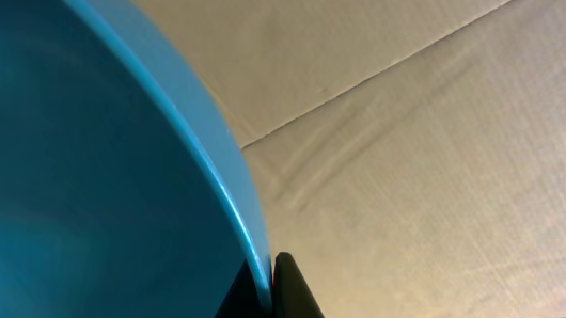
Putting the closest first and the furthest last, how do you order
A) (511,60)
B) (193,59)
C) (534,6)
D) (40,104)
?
(40,104) → (534,6) → (511,60) → (193,59)

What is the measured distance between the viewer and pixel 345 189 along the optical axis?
387 millimetres

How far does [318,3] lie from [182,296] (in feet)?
0.78

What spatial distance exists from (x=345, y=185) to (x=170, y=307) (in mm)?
279

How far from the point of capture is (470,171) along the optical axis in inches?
13.36

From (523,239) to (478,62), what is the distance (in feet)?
0.69

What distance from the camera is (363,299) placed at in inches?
20.23

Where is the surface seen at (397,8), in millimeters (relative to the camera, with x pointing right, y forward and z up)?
(86, 266, 114)

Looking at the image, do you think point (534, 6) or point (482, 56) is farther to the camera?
point (482, 56)

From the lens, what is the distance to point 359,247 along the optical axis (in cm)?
44.3

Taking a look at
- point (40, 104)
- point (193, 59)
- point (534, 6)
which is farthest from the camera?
point (193, 59)

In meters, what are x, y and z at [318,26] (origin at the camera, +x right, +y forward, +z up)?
(0.029, 0.285, 0.109)

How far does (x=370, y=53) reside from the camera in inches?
11.45

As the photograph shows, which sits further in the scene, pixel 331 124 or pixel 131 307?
pixel 331 124

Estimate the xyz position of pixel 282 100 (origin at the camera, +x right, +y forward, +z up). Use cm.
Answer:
(-0.1, 33.5, 5.6)

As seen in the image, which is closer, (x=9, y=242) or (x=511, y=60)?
(x=9, y=242)

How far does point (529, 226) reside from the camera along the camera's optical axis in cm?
36.6

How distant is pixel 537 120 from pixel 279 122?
0.22m

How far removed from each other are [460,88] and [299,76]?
13.4 cm

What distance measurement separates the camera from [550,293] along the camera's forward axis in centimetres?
42.2

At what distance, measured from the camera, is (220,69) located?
32.9 centimetres

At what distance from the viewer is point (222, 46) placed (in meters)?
0.31

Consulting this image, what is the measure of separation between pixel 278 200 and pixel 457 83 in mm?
228
